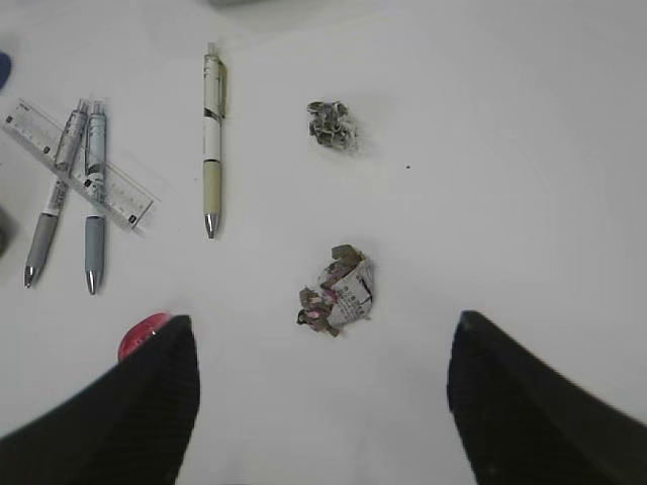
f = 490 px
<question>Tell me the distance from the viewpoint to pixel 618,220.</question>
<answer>284 millimetres</answer>
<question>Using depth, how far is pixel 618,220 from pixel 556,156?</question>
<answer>50 millimetres</answer>
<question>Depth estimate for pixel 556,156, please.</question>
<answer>300 millimetres</answer>
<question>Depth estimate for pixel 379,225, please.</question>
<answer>317 millimetres</answer>
